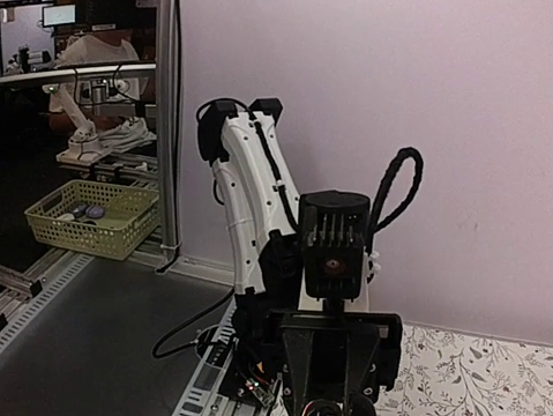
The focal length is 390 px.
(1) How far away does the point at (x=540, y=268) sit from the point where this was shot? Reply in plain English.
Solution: Close to 65.7 centimetres.
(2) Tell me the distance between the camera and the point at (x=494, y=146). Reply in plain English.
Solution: The point at (x=494, y=146) sits about 59.3 centimetres away.
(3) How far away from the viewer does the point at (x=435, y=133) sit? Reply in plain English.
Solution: 61.4 centimetres, roughly.
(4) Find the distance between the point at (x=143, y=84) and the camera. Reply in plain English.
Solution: 79.1 centimetres.
